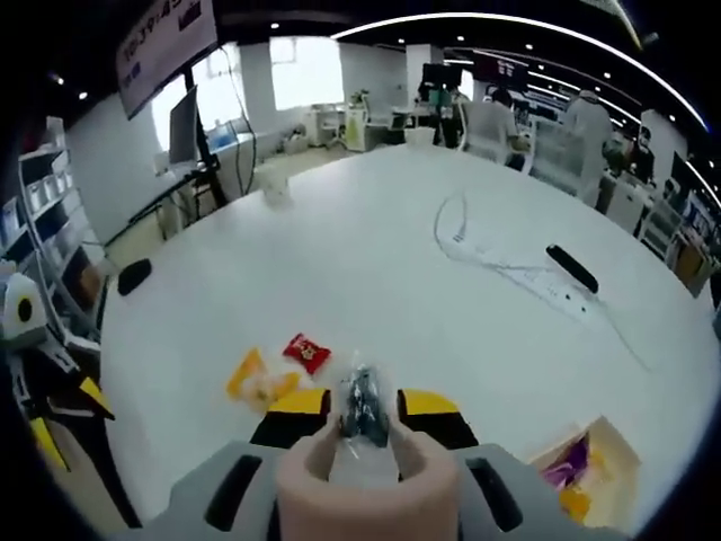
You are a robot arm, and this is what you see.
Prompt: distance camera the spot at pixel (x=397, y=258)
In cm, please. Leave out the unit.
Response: 32

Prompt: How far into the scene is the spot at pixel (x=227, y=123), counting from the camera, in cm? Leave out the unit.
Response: 310

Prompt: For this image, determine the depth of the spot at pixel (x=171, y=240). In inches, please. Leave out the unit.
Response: 17

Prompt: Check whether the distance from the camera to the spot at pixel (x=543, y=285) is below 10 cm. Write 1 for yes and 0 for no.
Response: 0

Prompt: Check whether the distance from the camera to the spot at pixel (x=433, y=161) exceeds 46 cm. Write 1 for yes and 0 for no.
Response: 1

